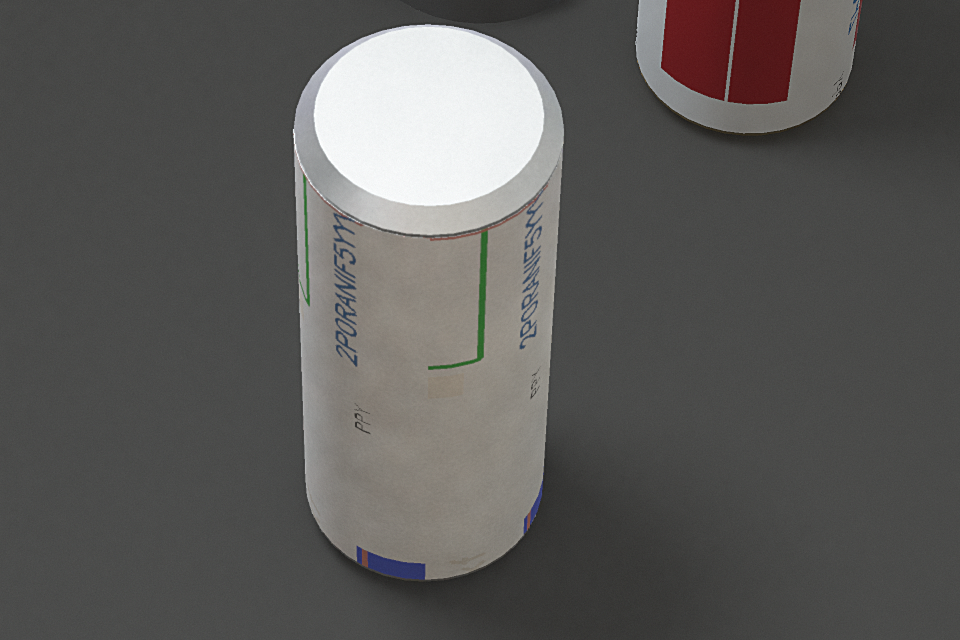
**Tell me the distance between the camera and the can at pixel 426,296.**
72.4cm

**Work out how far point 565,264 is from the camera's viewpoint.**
86.7cm

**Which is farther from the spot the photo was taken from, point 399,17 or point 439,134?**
point 399,17

